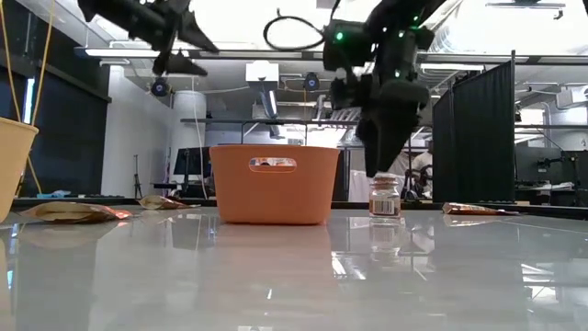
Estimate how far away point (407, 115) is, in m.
0.35
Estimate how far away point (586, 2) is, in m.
0.41
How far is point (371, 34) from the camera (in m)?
0.43
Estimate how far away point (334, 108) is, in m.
0.44
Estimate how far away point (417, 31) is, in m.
0.42
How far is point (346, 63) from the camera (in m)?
0.45
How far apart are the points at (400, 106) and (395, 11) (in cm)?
15.2
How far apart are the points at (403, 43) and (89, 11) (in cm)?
49.5
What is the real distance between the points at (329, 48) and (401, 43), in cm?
9.8
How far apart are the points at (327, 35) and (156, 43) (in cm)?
30.9
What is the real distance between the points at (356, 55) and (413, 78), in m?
0.09
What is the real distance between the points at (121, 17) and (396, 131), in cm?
48.2
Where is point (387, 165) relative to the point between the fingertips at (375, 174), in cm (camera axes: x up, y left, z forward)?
1.3, -0.4, -3.9
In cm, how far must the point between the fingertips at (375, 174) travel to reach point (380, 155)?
4.7
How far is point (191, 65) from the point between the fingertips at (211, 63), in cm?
4.8
